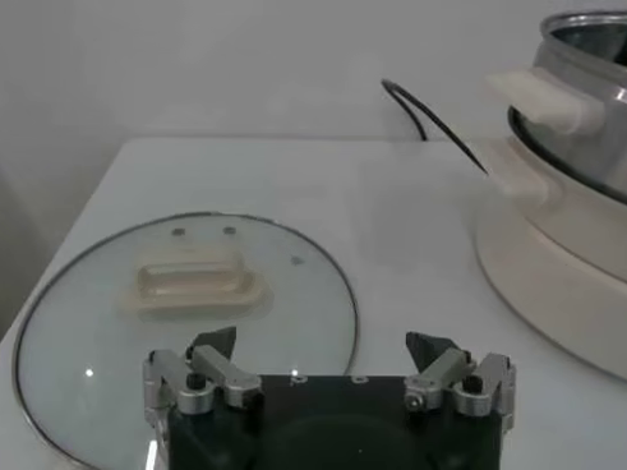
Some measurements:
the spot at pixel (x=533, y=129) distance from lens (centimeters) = 34.0
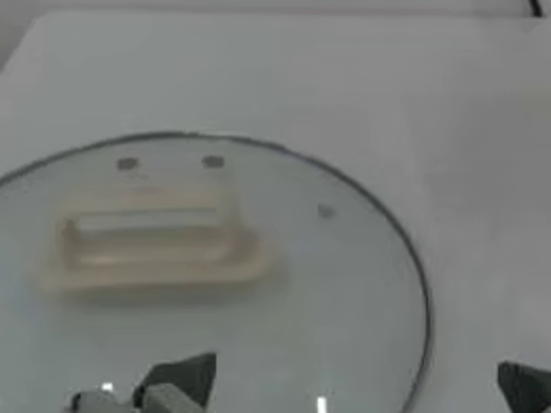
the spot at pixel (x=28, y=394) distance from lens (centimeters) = 32.1
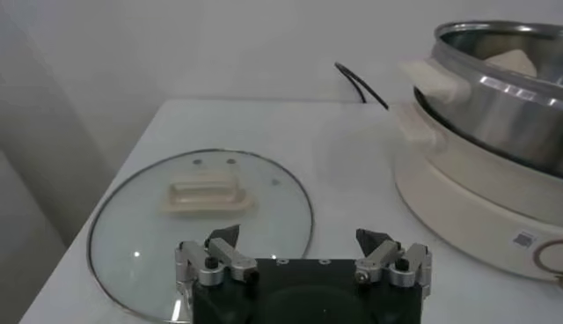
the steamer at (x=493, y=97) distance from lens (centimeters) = 27.4
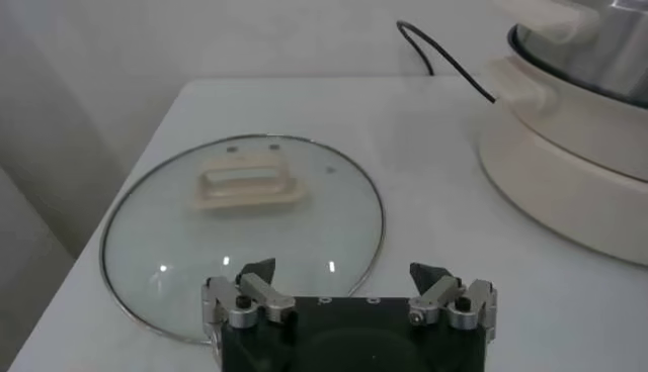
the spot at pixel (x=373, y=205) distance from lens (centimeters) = 36.2
